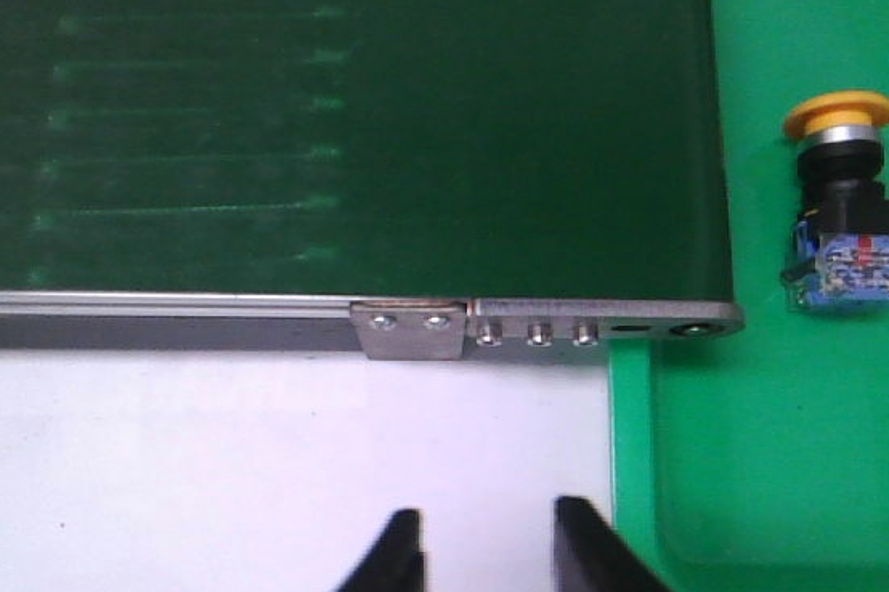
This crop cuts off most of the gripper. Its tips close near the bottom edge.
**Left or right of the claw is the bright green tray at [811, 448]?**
Right

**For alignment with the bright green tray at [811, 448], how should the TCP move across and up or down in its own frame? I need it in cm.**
Right 11.5cm, down 6.5cm

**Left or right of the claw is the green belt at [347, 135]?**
Left

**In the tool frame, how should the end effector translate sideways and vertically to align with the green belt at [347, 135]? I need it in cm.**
Left 4.4cm, up 4.8cm

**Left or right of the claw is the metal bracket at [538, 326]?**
Right

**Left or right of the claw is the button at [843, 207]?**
Right

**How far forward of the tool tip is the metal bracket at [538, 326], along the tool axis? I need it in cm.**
About 12.1cm

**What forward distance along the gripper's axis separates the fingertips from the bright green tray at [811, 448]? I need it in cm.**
About 16.2cm

